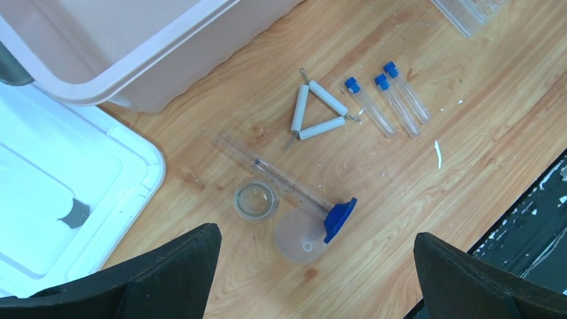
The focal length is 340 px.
By how much should the gripper move forward to bring its tips level with the white lid at x=64, y=159, in mm? Answer in a sentence. Answer: Depth-wise, along the approach, the white lid at x=64, y=159 lies in front of the fingers by 173 mm.
State the lateral offset of the white lid at x=64, y=159 with respect to the gripper tips. Give it in mm. Answer in a sentence. Answer: Seen from the wrist camera, the white lid at x=64, y=159 is offset from the fingertips by 275 mm left.
